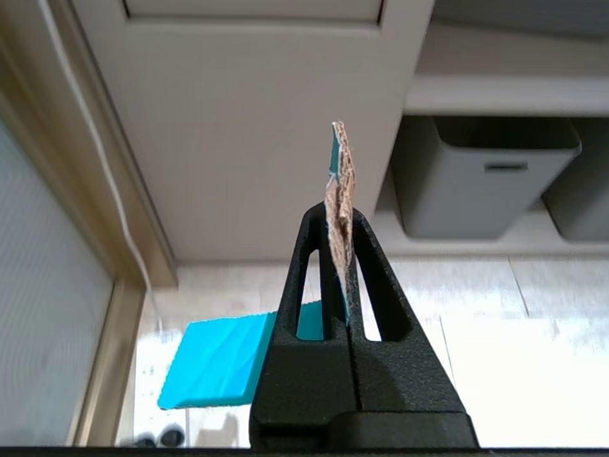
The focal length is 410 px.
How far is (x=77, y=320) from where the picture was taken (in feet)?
2.039

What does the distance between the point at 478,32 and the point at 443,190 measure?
277 mm

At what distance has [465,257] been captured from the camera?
0.965 metres

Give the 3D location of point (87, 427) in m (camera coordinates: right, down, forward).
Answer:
(-0.333, 0.306, 0.616)

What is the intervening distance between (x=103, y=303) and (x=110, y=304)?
0.99 inches

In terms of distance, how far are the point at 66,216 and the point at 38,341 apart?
18.2 centimetres

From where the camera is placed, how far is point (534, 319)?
88.5 centimetres

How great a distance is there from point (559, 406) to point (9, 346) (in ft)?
2.988

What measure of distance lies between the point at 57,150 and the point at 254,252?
1.412ft

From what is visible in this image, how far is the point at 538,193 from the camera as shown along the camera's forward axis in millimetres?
801

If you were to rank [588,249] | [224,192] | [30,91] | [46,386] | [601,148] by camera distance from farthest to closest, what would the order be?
[588,249] > [601,148] > [224,192] > [46,386] > [30,91]

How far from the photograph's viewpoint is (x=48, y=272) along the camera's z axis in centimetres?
54.9

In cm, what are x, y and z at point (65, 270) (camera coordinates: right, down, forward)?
(-34.9, 6.1, 58.8)

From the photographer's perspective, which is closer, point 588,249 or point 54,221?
point 54,221

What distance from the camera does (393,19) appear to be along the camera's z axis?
0.477 metres

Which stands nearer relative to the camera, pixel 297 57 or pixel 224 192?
pixel 297 57

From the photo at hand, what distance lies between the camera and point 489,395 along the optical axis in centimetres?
78.9

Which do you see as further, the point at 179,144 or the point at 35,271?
the point at 179,144

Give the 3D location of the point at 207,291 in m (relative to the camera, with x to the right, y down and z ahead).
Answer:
(-0.210, 0.135, 0.887)

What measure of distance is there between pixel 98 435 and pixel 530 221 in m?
0.998

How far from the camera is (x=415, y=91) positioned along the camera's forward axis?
61.6cm

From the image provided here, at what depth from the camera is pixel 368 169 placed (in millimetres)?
680

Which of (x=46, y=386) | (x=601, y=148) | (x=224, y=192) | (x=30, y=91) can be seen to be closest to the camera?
(x=30, y=91)
